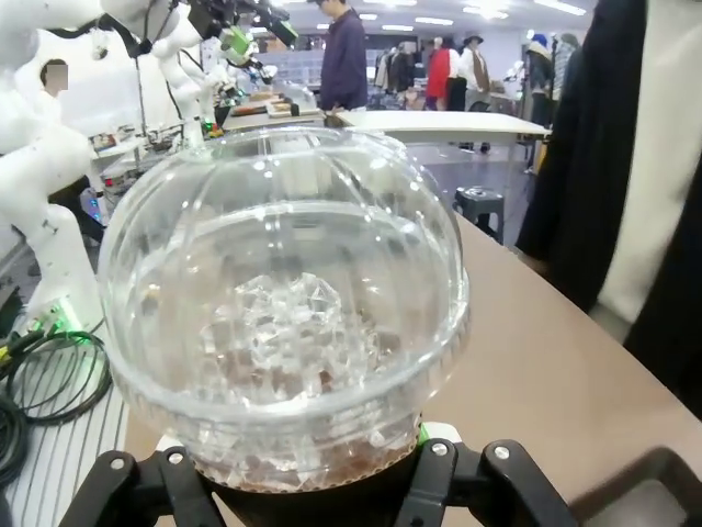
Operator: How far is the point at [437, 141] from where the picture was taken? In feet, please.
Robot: approximately 6.4 feet
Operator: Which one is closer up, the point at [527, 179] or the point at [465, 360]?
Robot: the point at [465, 360]
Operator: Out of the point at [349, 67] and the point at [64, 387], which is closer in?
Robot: the point at [64, 387]
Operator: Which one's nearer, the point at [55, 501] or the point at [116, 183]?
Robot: the point at [55, 501]
